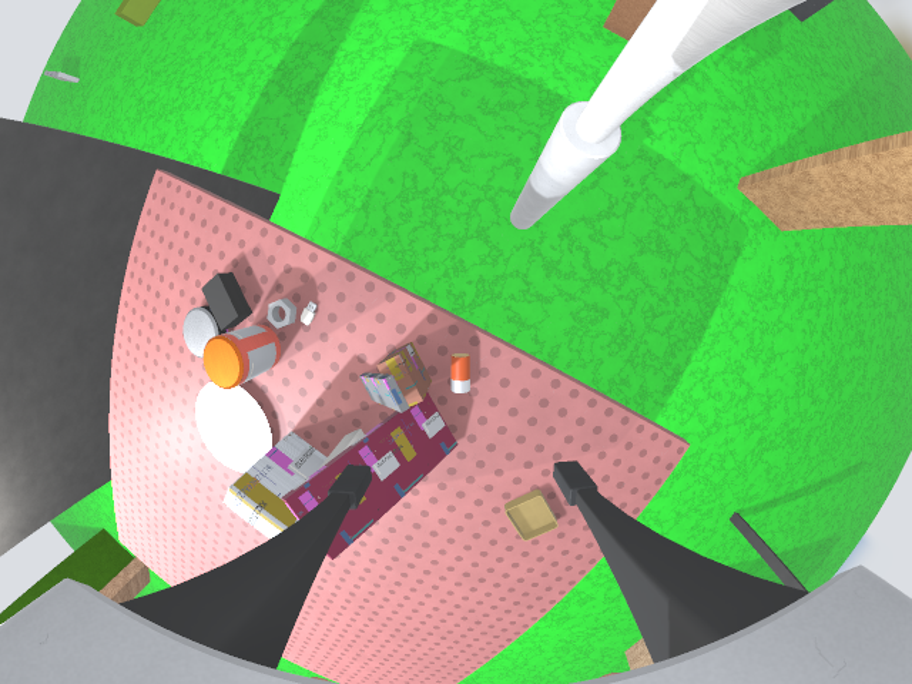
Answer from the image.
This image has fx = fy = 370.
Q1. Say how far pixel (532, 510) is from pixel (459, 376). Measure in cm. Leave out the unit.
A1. 26.5

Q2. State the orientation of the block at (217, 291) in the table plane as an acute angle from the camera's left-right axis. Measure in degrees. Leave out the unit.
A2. 60

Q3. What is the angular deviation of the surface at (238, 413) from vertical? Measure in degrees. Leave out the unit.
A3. 89

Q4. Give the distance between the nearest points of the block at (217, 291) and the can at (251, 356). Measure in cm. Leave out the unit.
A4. 1.8

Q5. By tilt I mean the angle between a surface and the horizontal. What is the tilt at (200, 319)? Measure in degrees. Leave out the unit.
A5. 1

